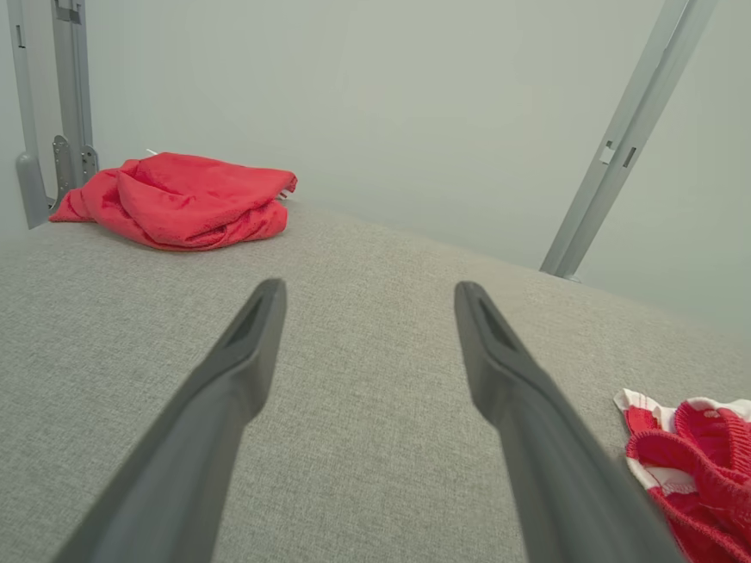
Question: Estimate the distance from the camera to the red garment at <179, 201>. Report lengths in centimetres. A rough figure will do. Answer in a sentence.
Answer: In this image, the depth of the red garment at <179, 201> is roughly 38 centimetres.

Question: How long is the red garment at <179, 201>, measured along its longest visible side in centimetres? A rough figure will do. Answer in a sentence.
Answer: In the real world, the longest dimension of the red garment at <179, 201> is about 19 centimetres.

